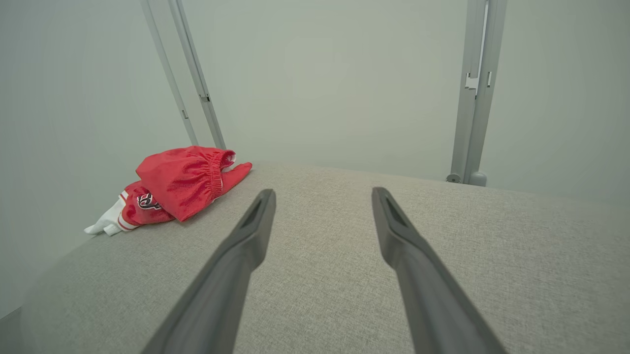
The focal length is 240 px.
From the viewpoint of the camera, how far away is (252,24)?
0.825m

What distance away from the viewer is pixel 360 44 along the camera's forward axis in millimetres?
673

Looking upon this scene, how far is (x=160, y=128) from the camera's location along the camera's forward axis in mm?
938

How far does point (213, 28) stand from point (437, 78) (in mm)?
834

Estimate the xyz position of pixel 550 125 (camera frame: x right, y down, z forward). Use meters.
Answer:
(0.537, -0.118, 0.538)

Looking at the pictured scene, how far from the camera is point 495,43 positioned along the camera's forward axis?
0.530 m

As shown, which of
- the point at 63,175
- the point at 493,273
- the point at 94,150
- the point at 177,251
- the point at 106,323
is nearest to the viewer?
the point at 493,273

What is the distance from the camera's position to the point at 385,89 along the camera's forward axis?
69.0 centimetres

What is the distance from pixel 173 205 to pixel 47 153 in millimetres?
625

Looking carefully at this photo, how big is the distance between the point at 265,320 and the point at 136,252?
0.259 m

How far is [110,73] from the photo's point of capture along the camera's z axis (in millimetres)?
770

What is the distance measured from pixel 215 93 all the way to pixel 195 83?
0.089 meters

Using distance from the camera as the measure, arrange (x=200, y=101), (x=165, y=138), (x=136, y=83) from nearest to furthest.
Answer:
(x=136, y=83) < (x=165, y=138) < (x=200, y=101)

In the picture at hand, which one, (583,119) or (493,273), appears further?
(583,119)

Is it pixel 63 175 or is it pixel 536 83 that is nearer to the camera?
pixel 536 83

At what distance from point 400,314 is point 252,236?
190mm

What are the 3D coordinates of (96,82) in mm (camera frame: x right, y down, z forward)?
(-695, -300, 743)

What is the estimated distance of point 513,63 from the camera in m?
0.530

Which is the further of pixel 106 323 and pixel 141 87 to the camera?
pixel 141 87

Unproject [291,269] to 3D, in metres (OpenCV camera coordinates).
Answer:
(-0.027, 0.107, 0.278)

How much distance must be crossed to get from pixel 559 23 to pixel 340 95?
1.698ft

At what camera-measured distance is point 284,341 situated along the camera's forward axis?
21.1 cm

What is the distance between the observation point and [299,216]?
14.45 inches
